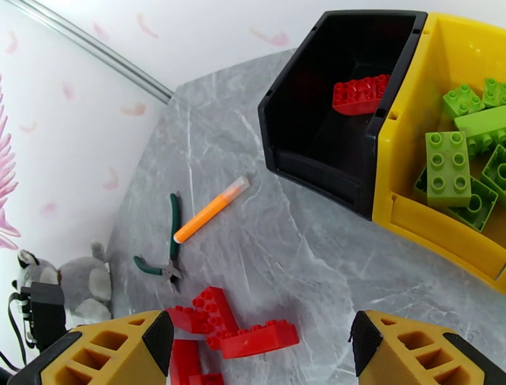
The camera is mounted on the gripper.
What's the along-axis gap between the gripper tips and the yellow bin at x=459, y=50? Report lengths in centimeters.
Around 13.1 centimeters
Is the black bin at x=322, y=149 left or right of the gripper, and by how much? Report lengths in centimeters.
6.1 centimeters to the right
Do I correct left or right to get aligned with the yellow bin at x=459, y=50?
Right
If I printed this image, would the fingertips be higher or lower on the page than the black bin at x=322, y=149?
Lower
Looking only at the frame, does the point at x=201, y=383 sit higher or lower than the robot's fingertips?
Lower
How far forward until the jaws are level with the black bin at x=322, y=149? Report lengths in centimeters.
Around 20.0 centimeters
